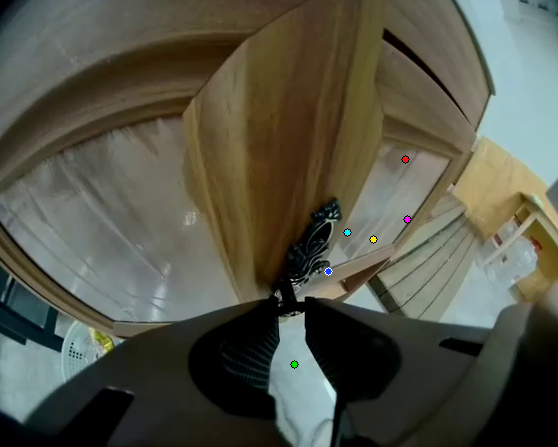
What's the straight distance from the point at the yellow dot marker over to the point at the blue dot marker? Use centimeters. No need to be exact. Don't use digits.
eight centimetres
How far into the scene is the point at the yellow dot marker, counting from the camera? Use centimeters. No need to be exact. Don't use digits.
twenty-one centimetres
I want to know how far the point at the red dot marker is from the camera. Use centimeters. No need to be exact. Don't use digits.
ten centimetres
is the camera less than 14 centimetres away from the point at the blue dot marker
no
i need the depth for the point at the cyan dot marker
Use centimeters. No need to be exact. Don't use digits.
sixteen centimetres
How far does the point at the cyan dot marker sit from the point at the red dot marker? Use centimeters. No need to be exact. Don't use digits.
nine centimetres
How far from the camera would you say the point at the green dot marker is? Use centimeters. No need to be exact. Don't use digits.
forty-three centimetres
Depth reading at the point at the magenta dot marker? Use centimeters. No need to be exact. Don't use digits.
twenty-one centimetres
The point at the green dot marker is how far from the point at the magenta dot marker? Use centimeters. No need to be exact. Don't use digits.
fifty-six centimetres
